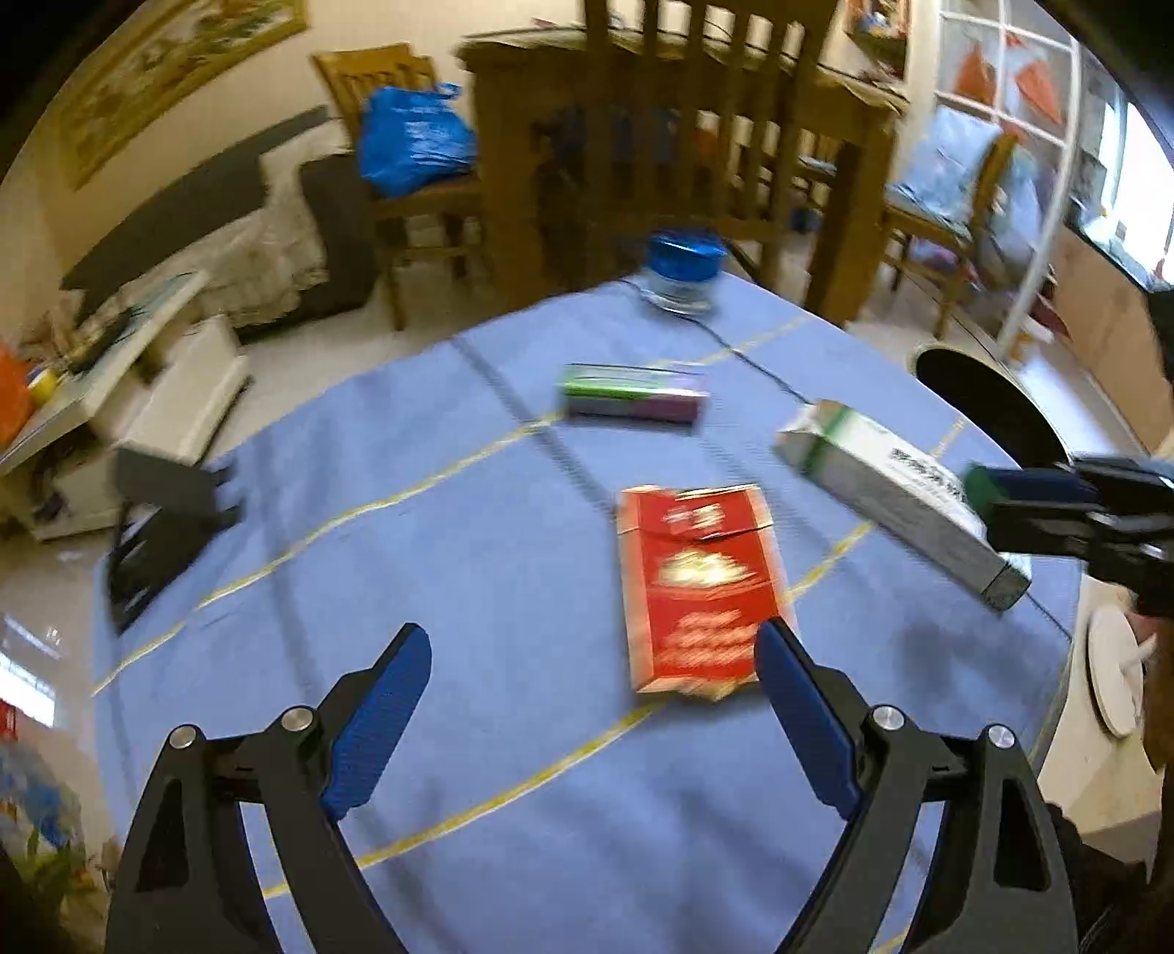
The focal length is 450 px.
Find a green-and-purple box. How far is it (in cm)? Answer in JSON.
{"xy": [632, 393], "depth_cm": 24.5}
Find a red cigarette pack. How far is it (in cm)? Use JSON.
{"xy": [690, 588], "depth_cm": 17.6}
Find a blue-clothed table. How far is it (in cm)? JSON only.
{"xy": [412, 544], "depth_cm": 21.1}
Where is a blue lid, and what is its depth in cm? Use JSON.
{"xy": [683, 276], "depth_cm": 31.1}
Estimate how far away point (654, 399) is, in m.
0.244
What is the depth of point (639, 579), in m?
0.178
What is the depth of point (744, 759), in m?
0.148
